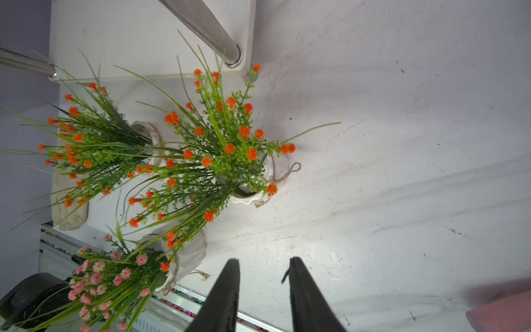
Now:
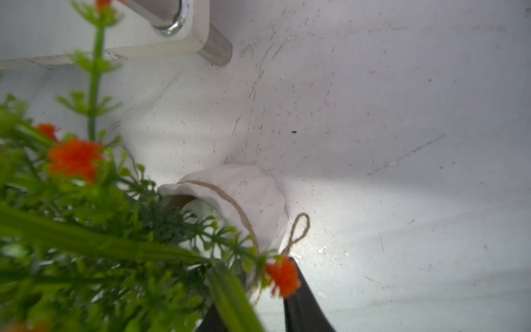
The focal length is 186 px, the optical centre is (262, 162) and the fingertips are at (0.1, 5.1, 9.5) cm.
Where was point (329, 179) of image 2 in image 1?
[308, 144]
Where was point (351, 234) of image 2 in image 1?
[320, 174]
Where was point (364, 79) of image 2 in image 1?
[326, 91]
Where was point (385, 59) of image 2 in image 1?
[337, 81]
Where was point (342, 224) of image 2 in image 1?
[316, 169]
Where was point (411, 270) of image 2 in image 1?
[351, 192]
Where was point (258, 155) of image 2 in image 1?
[270, 132]
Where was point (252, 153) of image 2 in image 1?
[267, 131]
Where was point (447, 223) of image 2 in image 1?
[368, 164]
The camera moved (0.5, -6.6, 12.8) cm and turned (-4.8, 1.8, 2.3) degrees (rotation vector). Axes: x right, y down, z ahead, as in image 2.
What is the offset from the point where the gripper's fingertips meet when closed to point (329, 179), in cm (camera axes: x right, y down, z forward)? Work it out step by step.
Match in image 1: (308, 144)
Lens distortion: small
Without the rotation = (308, 144) rotated by (4.8, -1.8, -2.3) degrees = (301, 127)
Disparity in y = 127 - 179 = -52 px
Pixels from centre = 127 - 162 = -35 px
Depth = (focal length × move down - pixels from centre × move ahead) / disparity = (186 × (-6.6) - (-35) × 12.8) / (-52) = (-1227.6 - (-448)) / (-52) = -779.6 / (-52) = 15.0 cm
Right of the camera = (x - centre x) × depth / focal length = (329 - 262) × 15.0 / 186 = 5.4 cm
Down from the camera = (y - centre y) × depth / focal length = (179 - 162) × 15.0 / 186 = 1.4 cm
From the fingertips = (right, down, depth) - fingertips = (5.4, 1.4, 15.0) - (0.1, 5.1, 9.5) = (5.3, -3.7, 5.5) cm
Is that point where the fingertips would close? no
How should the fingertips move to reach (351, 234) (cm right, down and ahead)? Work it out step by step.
Match in image 1: (320, 174)
Lens distortion: small
Without the rotation = (320, 174) rotated by (4.8, -1.8, -2.3) degrees = (314, 156)
Disparity in y = 156 - 234 = -78 px
Pixels from centre = 156 - 162 = -6 px
Depth = (focal length × move down - pixels from centre × move ahead) / disparity = (186 × (-6.6) - (-6) × 12.8) / (-78) = (-1227.6 - (-76.8)) / (-78) = -1150.8 / (-78) = 14.8 cm
Right of the camera ≈ 7.0 cm
Down from the camera ≈ 5.3 cm
From the fingertips = (right, down, depth) - fingertips = (7.0, 5.3, 14.8) - (0.1, 5.1, 9.5) = (6.9, 0.2, 5.3) cm
Is that point where the fingertips would close? no
